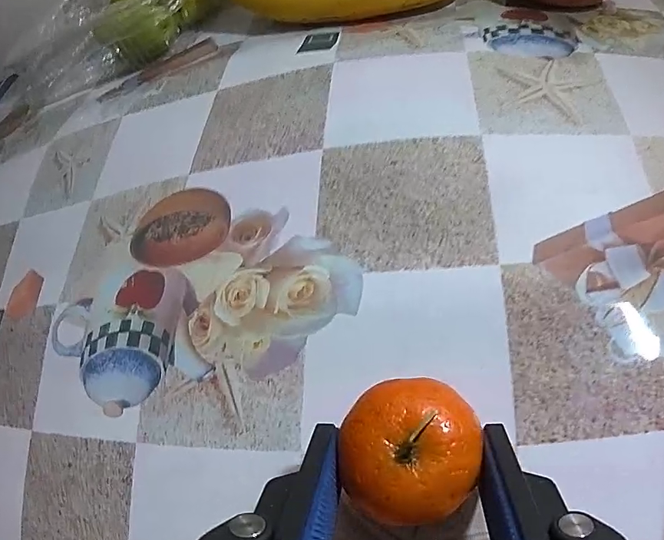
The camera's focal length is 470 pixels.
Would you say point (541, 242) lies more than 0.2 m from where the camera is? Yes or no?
No
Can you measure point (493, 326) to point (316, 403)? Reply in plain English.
Around 0.062 m.
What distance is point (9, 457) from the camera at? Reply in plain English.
Roughly 0.170 m.
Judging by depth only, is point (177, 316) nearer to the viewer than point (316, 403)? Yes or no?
No
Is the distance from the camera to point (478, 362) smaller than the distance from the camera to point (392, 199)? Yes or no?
Yes
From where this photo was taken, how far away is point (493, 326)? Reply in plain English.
Maybe 0.143 m.
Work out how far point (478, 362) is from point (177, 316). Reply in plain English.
Roughly 0.114 m.
